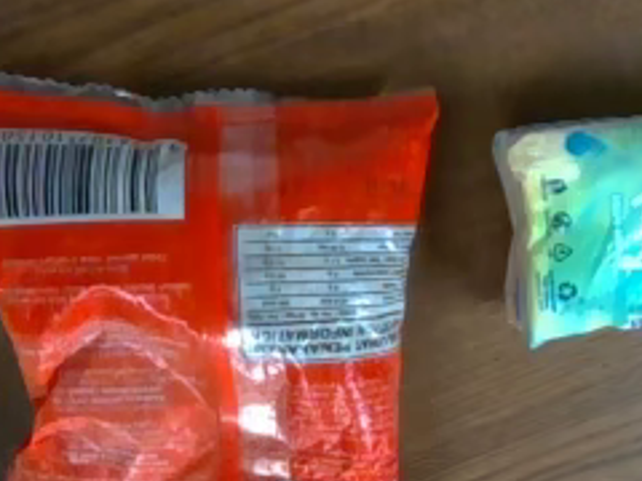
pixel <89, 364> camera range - 21 cm.
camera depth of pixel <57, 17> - 23 cm.
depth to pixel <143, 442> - 21 cm.
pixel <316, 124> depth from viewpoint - 21 cm.
